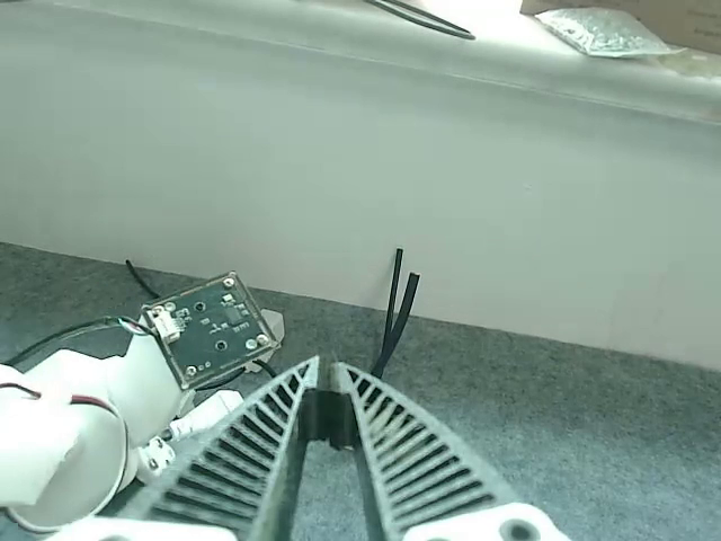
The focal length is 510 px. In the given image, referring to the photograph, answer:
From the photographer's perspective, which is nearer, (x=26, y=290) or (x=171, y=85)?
(x=171, y=85)

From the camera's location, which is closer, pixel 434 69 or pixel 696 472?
pixel 434 69

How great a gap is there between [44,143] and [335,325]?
0.948 ft

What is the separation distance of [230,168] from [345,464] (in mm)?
249

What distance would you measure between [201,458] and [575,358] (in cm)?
44.7

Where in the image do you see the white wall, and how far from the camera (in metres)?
(361, 168), 0.401 metres

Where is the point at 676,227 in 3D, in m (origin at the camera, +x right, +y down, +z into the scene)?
(0.236, -0.035, 0.399)

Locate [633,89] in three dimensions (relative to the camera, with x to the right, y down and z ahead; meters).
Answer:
(0.159, -0.112, 0.314)

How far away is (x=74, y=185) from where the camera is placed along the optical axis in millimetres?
448

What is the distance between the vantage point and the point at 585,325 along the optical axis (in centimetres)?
47.8

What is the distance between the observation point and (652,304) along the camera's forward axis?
0.45 metres

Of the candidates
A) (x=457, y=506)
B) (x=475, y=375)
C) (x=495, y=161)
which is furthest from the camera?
(x=475, y=375)

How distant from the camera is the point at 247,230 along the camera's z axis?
456mm

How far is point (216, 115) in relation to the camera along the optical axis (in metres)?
0.39

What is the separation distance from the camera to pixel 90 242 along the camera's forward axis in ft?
1.61

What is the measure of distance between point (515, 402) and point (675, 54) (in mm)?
283

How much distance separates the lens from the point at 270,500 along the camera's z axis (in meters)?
0.09

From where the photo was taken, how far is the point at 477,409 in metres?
0.42
